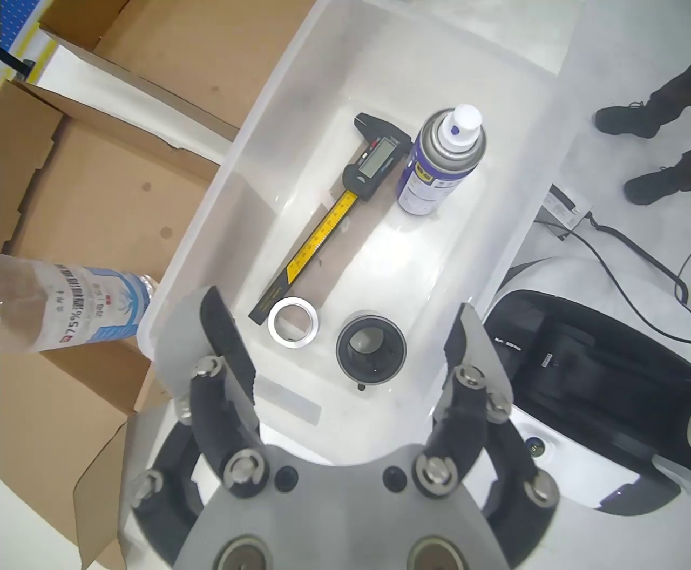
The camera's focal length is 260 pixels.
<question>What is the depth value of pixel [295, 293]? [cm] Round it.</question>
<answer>~26cm</answer>
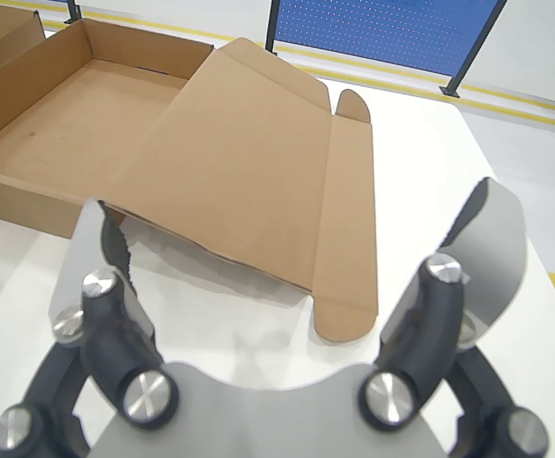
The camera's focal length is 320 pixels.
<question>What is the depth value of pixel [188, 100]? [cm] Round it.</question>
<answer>~35cm</answer>
